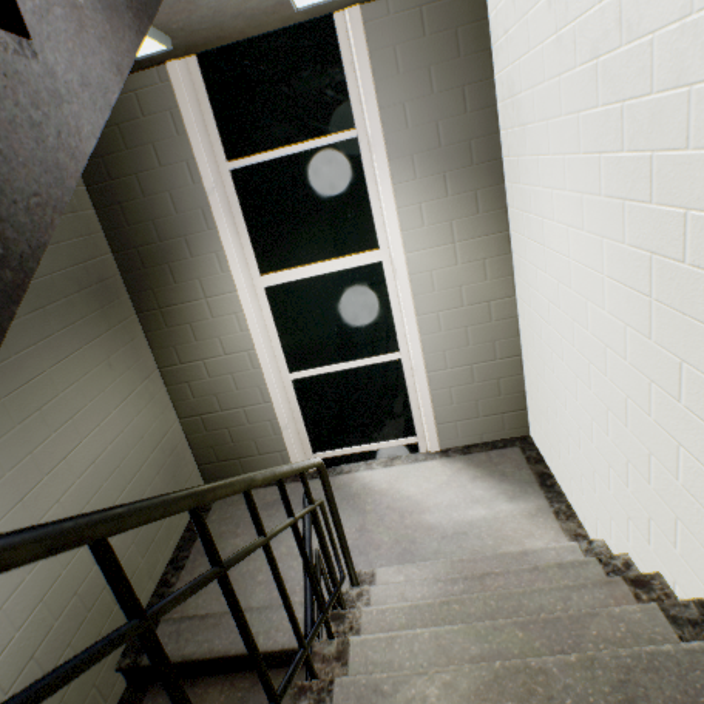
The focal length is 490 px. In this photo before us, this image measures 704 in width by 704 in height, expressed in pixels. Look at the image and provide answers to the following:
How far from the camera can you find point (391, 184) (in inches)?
142

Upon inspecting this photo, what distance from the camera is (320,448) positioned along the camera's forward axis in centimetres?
463

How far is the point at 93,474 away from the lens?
10.1ft

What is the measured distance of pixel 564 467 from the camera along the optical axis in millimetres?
3396

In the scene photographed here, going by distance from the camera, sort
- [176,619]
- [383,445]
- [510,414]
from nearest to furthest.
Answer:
[176,619]
[510,414]
[383,445]

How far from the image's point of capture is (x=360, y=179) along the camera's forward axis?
3797 millimetres

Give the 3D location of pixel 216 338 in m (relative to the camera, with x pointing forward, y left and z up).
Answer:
(4.08, 1.13, 0.10)

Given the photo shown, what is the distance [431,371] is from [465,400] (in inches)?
15.8

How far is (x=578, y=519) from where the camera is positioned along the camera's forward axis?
3.26 metres

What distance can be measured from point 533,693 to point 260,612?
207cm

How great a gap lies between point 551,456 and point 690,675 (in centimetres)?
231

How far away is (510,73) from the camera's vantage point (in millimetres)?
3023

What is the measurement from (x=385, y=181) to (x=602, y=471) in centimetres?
236

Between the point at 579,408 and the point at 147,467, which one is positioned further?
the point at 147,467

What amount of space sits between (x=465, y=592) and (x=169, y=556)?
240 centimetres

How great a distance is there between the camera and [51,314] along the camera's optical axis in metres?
3.03

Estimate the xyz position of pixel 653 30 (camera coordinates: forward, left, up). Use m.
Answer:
(1.55, -0.90, 0.96)

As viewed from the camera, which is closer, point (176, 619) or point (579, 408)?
point (579, 408)

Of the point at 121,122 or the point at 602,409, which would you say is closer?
the point at 602,409

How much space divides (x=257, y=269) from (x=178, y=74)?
1419 millimetres

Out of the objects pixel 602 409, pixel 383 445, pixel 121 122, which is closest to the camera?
pixel 602 409

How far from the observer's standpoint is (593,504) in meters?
2.91

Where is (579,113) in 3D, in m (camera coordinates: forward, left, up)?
(2.17, -0.96, 1.00)
